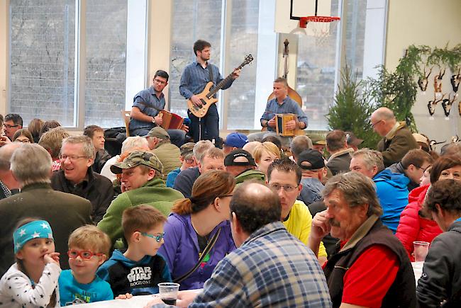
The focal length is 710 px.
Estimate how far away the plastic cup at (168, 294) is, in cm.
297.5
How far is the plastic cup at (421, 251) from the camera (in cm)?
422.7
